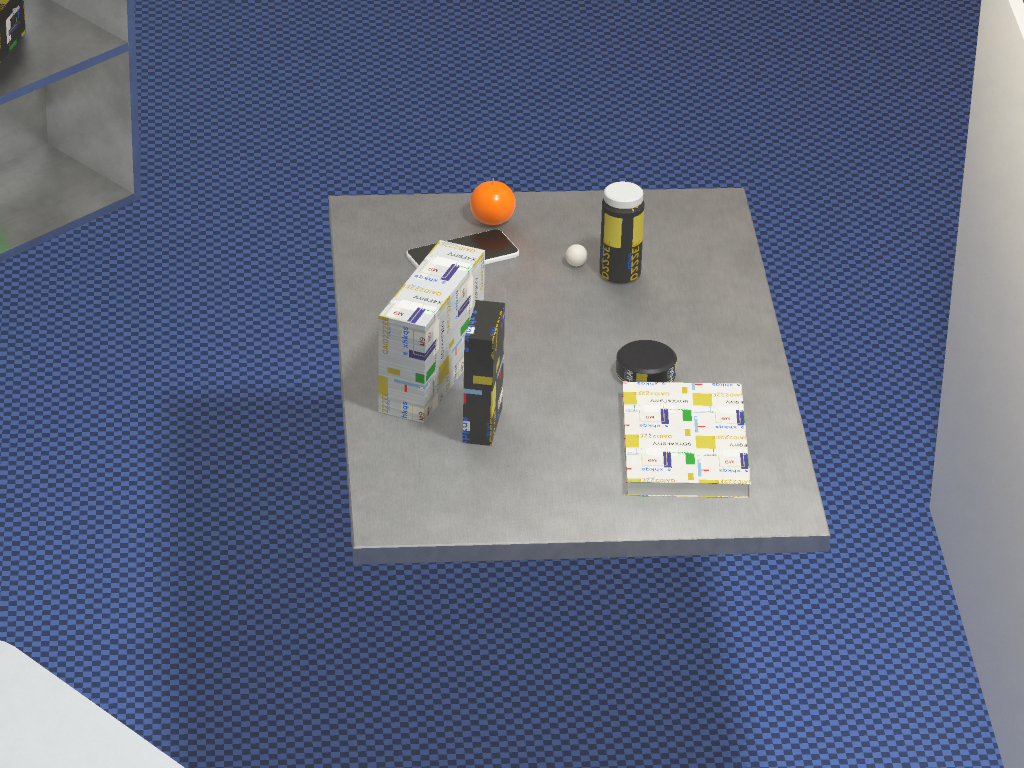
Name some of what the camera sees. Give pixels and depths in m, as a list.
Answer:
- box [483,372]: 5.147 m
- jar [621,232]: 5.512 m

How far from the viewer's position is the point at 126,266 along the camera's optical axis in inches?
265.55

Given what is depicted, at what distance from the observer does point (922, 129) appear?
7216 mm

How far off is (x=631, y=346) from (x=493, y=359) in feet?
0.987

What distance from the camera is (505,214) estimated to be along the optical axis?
5669mm

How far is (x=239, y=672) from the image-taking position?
18.979 ft

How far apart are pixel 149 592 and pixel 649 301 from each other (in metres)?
0.981

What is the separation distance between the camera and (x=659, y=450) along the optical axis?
16.965 ft

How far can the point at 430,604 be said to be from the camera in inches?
233.79

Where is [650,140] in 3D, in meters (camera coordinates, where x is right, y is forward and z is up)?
(0.261, 7.158, 0.458)

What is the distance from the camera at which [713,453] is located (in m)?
5.168

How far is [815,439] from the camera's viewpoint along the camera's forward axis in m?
6.341

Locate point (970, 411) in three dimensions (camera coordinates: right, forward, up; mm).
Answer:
(702, 5826, -42)

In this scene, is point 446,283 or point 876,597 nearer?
point 446,283

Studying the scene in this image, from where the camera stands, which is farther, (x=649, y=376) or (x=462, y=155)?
(x=462, y=155)

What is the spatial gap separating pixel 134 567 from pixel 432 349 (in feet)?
3.228

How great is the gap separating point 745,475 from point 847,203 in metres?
1.934

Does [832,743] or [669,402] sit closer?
[669,402]
